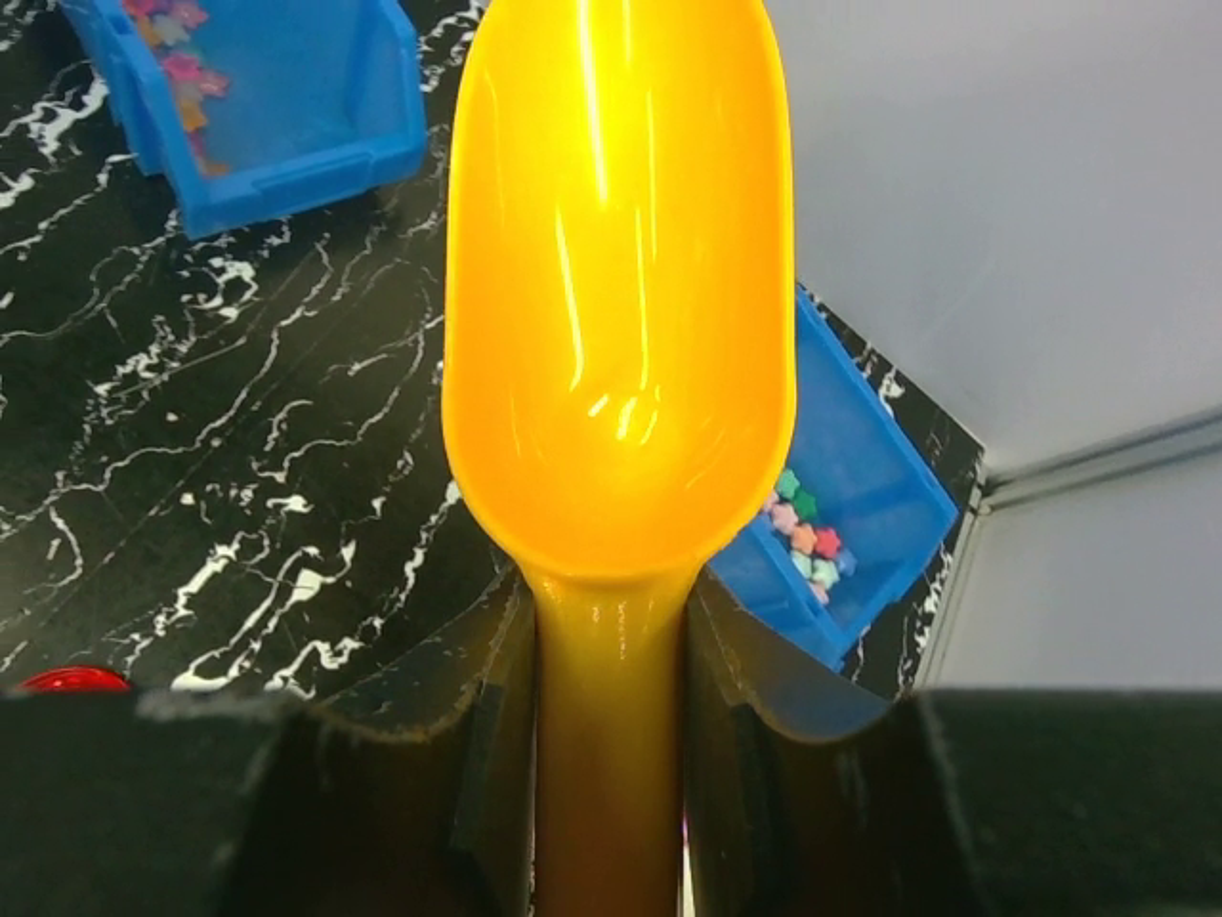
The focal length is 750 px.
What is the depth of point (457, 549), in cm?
47.0
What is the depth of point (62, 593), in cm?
37.6
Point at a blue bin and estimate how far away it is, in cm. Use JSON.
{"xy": [854, 459], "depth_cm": 54.3}
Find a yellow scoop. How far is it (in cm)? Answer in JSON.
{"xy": [617, 390], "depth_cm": 11.8}
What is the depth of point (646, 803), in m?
0.11
